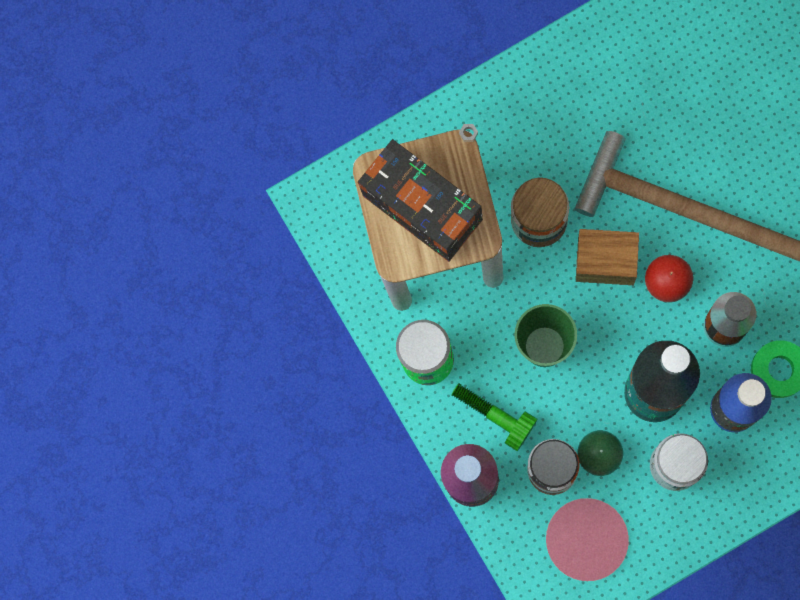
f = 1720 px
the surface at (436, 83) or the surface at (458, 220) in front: The surface at (458, 220)
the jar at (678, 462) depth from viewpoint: 2.05 m
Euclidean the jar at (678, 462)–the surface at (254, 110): 1.28 m
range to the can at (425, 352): 2.07 m
